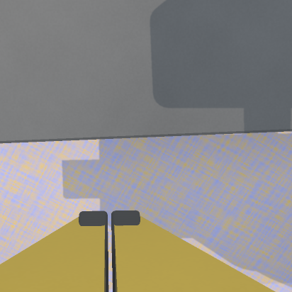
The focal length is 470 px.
1. I'd like the distance from the camera to the block near (166, 55).
16.0 centimetres
2. Give the depth of pixel (91, 167) relative to the camera.
22.4 centimetres
3. Give me the range from the camera to pixel (288, 140).
22.8 centimetres
4. Work out how far pixel (245, 97) is from the camera's viewpoint.
16.7 centimetres
5. dist the block near (166, 55) to pixel (288, 140)?
9.4 centimetres
6. Could you estimate how far pixel (179, 128) is from the camera?
16.8 centimetres
7. How far away from the viewer does pixel (156, 97) sit?
16.4 centimetres
